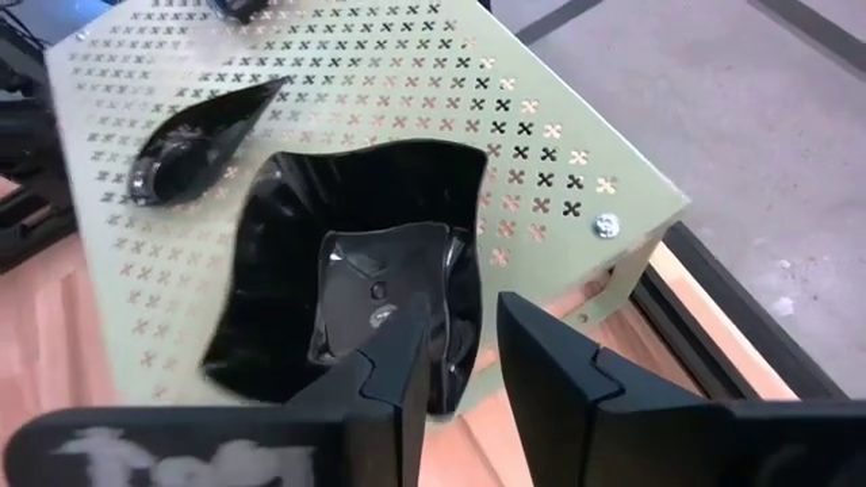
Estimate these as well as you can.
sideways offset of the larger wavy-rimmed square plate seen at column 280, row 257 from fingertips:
7 cm left
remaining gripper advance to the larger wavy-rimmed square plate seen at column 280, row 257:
5 cm
